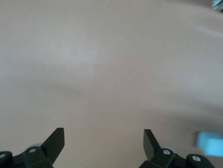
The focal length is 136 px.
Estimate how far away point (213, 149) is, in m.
0.470
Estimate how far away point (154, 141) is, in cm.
12.1
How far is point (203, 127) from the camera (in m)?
0.519
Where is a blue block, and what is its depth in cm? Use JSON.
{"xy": [210, 143], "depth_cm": 47.3}
